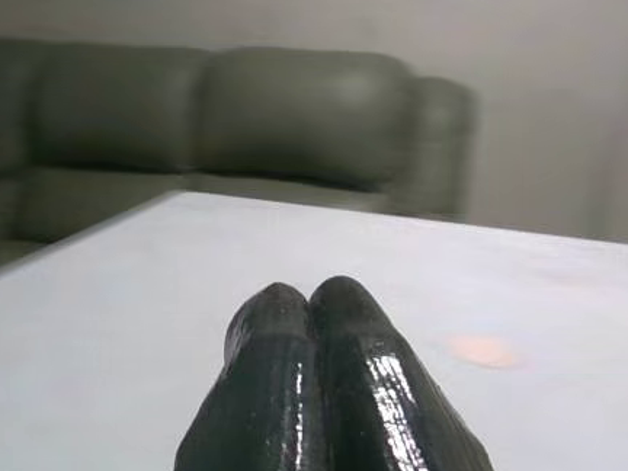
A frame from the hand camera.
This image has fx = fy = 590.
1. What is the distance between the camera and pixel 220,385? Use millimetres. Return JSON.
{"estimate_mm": 69}
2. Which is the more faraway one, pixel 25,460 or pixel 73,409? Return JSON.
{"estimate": "pixel 73,409"}
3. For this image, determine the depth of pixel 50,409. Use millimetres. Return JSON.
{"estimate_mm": 289}
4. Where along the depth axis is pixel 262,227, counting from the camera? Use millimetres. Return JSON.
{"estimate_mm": 839}
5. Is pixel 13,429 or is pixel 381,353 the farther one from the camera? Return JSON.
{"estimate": "pixel 13,429"}
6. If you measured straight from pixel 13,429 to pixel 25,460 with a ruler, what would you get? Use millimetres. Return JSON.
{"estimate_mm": 26}
